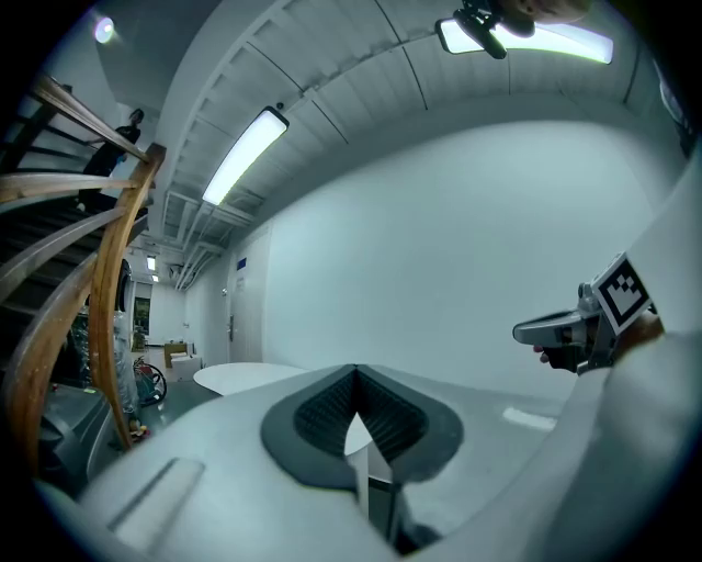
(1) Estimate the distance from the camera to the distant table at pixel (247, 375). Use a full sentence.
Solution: The distance from the camera to the distant table at pixel (247, 375) is 0.807 m.
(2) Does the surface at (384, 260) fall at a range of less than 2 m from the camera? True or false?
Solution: true
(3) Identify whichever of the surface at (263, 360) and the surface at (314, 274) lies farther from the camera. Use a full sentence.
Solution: Of the surface at (263, 360) and the surface at (314, 274), the one with the larger depth is the surface at (263, 360).
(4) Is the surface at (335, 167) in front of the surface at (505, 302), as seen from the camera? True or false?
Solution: false
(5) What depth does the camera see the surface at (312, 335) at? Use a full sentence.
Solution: The range from the camera to the surface at (312, 335) is 1.013 m.
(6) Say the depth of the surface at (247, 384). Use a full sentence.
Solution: In camera coordinates, the surface at (247, 384) has a depth of 0.690 m.
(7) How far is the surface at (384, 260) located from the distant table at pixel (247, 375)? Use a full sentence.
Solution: In the real scene, the surface at (384, 260) and the distant table at pixel (247, 375) are separated by 1.030 m, point to point.
